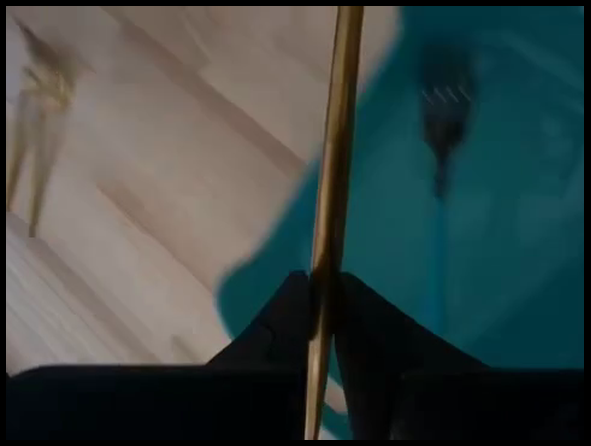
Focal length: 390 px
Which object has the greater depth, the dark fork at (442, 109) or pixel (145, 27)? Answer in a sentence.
Pixel (145, 27) is the farther one.
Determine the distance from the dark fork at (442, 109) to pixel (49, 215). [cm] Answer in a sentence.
That's roughly 37.1 cm.
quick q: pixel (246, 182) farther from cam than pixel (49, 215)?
no
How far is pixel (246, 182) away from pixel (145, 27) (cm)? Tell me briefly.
Just about 12.9 cm.
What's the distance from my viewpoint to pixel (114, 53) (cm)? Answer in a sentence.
The depth is 28.9 cm.
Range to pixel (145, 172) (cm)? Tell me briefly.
About 31.1 cm from the camera.
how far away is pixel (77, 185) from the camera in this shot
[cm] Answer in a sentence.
The depth is 35.0 cm.
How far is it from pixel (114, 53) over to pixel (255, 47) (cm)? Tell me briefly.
About 12.2 cm apart.
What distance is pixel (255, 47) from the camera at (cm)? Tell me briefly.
24.1 cm from the camera.
